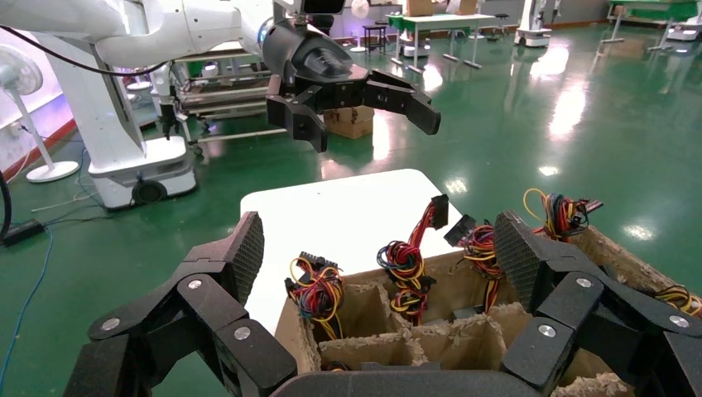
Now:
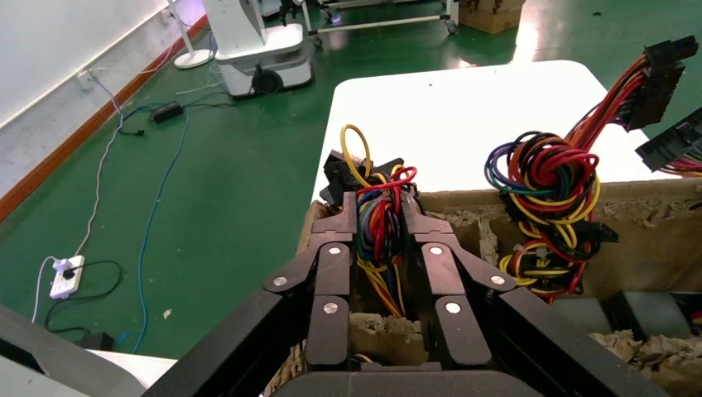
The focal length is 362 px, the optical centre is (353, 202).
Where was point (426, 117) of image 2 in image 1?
[320, 219]
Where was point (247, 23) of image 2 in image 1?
[128, 139]
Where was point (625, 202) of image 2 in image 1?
[439, 265]
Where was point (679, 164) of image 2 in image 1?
[462, 242]
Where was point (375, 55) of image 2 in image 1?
[255, 161]
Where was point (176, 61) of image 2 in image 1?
[29, 175]
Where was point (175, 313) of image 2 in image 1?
out of view
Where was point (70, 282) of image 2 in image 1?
out of view
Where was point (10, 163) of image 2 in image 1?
out of view
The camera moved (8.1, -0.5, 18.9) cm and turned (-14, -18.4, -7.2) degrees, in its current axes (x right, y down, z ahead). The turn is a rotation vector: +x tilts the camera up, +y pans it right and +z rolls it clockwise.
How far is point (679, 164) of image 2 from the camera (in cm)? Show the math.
Match in image 1: (462, 242)
Lens distortion: small
With the camera's turn undone = (462, 242) rotated by (14, 18.4, 7.2) degrees = (606, 176)
Parallax in x = 606 - 679 = -73 px
Pixels from centre = 606 - 353 = 253 px
Depth = (focal length × move right - pixels from centre × move ahead) / parallax = (362 × 8.1 - 253 × 18.9) / (-73) = (2932.2 - 4781.7) / (-73) = -1849.5 / (-73) = 25.3 cm
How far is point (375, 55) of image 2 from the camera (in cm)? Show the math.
Match in image 1: (255, 161)
Lens distortion: small
With the camera's turn undone = (255, 161) rotated by (14, 18.4, 7.2) degrees = (383, 64)
Parallax in y = 64 - 55 = 9 px, too small to triangulate
Estimated depth ≈ 271.1 cm
